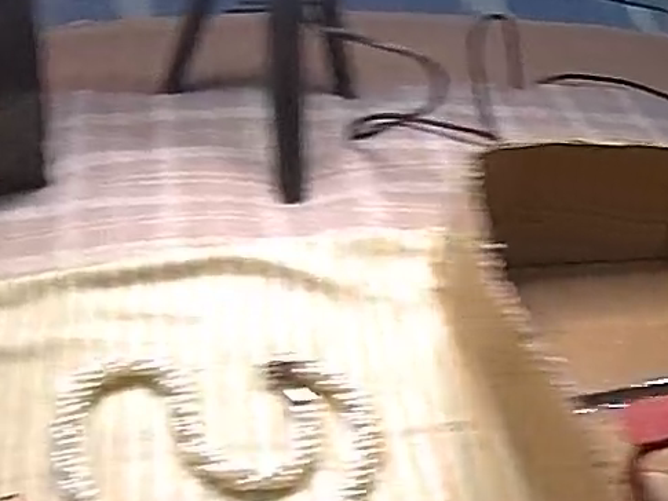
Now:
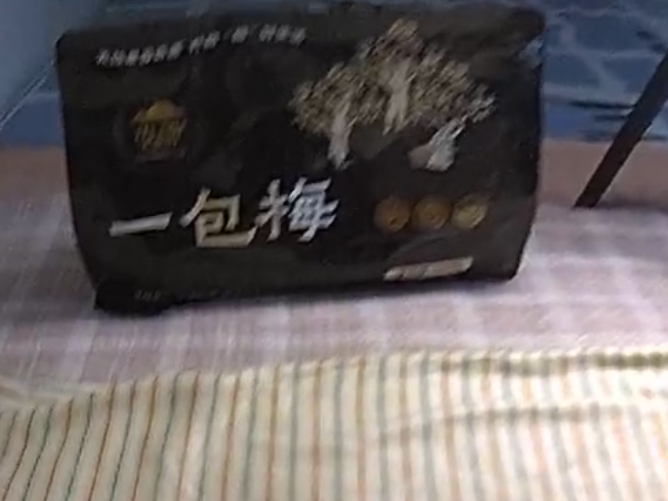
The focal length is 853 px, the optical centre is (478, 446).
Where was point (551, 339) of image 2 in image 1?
[45, 259]
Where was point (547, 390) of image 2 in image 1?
[14, 324]
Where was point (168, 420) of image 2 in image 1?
out of view
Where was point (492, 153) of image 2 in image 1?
out of view
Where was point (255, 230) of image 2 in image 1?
out of view
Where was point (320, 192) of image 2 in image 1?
out of view
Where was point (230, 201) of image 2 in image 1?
out of view
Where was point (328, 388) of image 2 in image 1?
out of view
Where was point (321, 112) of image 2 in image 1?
out of view
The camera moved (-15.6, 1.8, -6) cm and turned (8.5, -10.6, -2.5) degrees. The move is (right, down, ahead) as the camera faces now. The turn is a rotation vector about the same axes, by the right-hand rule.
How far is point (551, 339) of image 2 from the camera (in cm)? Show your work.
In image 1: (45, 259)
Lens distortion: too large to triangulate
Depth by eye ~ 42.5 cm
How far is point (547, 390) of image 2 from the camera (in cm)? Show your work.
In image 1: (14, 324)
Lens distortion: too large to triangulate
Depth by eye ~ 39.3 cm
